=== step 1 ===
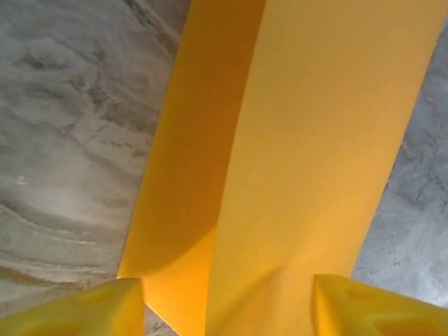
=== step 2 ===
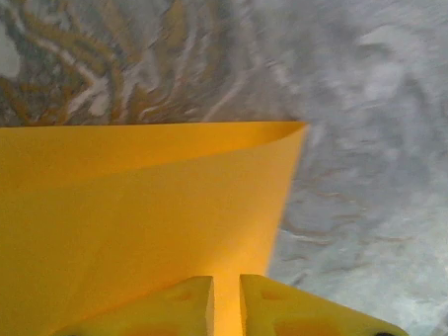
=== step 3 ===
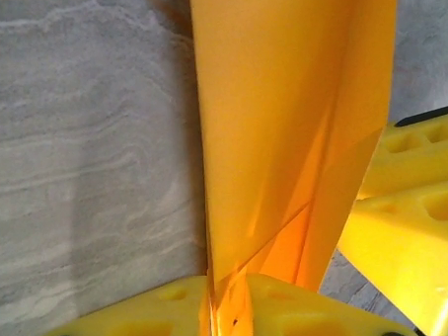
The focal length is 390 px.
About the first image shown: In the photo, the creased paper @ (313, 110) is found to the right of the gripper.
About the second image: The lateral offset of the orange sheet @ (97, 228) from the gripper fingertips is 1 inch left.
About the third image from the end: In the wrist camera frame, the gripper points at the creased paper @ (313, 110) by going up.
